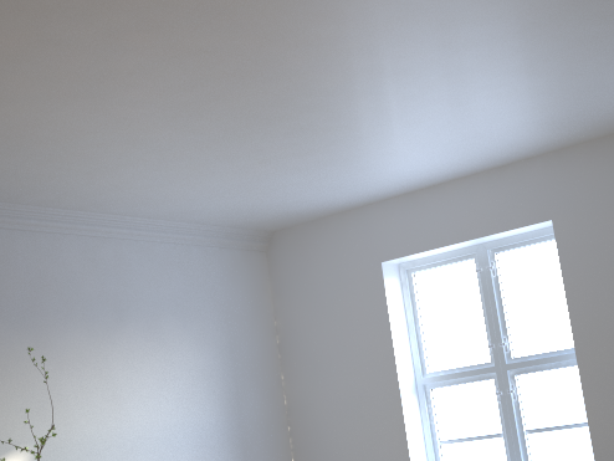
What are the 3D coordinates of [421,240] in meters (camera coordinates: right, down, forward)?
(0.72, 0.06, 6.87)

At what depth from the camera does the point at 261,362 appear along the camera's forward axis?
24.1 ft

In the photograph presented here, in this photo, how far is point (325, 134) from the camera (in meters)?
5.39

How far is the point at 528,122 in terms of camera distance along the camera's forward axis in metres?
5.66

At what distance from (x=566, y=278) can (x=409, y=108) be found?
172cm

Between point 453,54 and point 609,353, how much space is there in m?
2.38

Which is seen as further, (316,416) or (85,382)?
(316,416)

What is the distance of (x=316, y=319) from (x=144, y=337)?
4.21 feet

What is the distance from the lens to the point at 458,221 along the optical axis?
265 inches

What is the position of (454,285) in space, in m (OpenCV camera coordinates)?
(0.94, 0.35, 7.00)

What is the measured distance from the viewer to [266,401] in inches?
287

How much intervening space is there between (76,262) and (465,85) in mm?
2581

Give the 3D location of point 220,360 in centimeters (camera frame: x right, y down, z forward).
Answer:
(-55, 83, 704)

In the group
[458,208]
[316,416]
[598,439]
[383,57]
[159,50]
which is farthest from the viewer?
[316,416]

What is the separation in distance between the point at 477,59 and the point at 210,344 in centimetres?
312

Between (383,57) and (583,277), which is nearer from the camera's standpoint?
(383,57)

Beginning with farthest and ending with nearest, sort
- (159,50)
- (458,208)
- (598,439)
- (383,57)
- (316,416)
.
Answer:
1. (316,416)
2. (458,208)
3. (598,439)
4. (383,57)
5. (159,50)

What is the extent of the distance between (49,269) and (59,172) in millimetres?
886

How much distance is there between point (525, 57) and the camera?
464 cm

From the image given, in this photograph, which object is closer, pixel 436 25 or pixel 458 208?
pixel 436 25

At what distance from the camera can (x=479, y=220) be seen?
663 centimetres

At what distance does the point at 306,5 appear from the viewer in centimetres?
378

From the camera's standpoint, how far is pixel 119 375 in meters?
6.34
